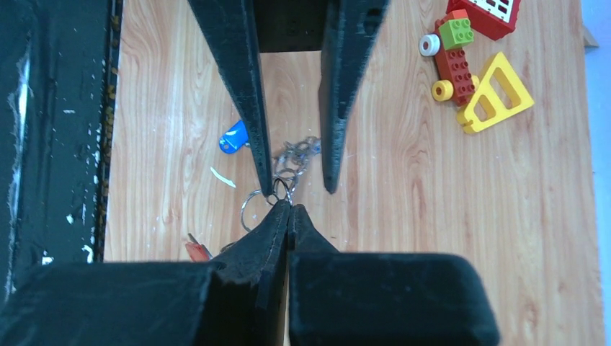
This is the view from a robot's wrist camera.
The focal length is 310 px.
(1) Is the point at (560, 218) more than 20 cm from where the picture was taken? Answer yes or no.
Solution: Yes
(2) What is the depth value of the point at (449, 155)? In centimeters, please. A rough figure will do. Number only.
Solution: 43
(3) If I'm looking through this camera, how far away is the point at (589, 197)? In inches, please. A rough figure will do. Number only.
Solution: 20
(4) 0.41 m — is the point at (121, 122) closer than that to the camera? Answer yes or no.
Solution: Yes
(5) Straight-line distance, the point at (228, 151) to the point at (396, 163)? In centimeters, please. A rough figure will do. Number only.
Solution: 21
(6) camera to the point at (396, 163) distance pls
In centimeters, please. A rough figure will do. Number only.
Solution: 40
